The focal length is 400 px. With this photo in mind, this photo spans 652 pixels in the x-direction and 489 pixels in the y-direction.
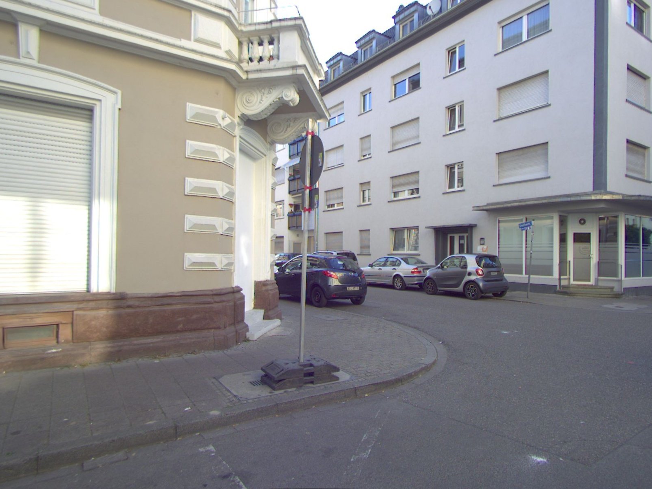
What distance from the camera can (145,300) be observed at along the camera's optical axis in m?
5.54

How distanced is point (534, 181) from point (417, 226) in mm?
6113

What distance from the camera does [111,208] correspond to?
17.5 feet

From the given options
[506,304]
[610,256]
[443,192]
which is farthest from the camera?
[443,192]

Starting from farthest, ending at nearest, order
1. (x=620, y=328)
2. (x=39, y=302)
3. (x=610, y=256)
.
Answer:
(x=610, y=256), (x=620, y=328), (x=39, y=302)

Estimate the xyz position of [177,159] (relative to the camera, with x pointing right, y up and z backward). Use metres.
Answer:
(-2.19, 1.20, -5.85)

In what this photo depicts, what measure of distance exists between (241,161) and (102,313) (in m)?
3.73

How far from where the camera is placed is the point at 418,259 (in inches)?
687

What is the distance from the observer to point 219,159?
6294mm

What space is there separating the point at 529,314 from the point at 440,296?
357 cm

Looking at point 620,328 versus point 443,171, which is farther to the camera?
point 443,171

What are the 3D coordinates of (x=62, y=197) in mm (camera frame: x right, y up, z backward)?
(-3543, 604, -5305)

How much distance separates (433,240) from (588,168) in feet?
23.5

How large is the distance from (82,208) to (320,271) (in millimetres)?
6653

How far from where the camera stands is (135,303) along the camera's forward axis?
5.44 meters

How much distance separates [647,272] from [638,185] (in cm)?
345

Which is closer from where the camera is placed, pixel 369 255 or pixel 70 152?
pixel 70 152

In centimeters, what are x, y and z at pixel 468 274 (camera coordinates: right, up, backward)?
(488, -98, -1393)

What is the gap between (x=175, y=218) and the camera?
19.2 feet

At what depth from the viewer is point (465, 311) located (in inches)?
405

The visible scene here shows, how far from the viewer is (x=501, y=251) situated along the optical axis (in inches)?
678

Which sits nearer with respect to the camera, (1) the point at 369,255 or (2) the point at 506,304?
(2) the point at 506,304

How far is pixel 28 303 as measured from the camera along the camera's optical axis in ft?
15.7
